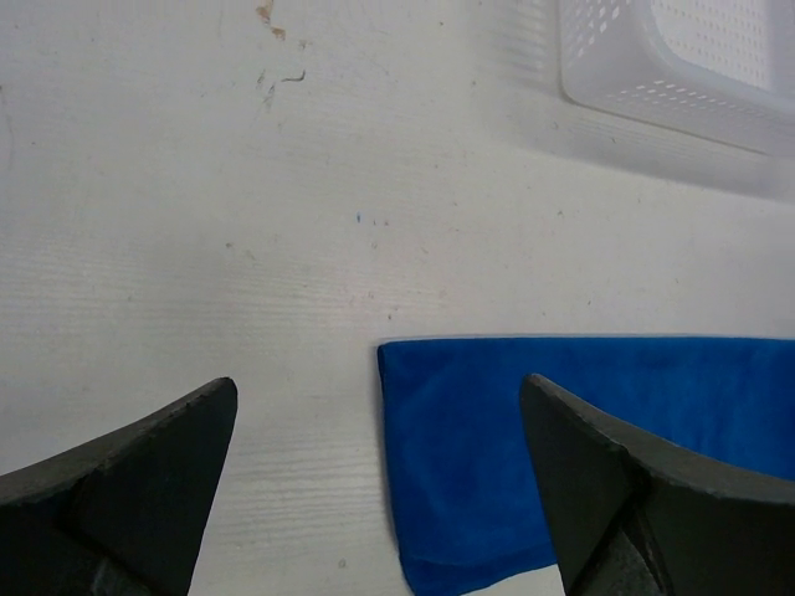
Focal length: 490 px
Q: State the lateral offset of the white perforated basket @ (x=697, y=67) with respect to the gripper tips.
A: 179 millimeters right, more or less.
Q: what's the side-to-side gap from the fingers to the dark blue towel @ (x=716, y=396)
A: Roughly 270 millimeters right for the dark blue towel @ (x=716, y=396).
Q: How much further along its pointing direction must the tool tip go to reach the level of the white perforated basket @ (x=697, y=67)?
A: 205 millimeters ahead.
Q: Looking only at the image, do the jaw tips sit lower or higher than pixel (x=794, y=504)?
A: In the image, the jaw tips appear higher than pixel (x=794, y=504).
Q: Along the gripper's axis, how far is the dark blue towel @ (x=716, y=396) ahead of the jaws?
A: That'd be 127 millimeters.
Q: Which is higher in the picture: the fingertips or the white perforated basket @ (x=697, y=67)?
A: The white perforated basket @ (x=697, y=67) is higher in the picture.
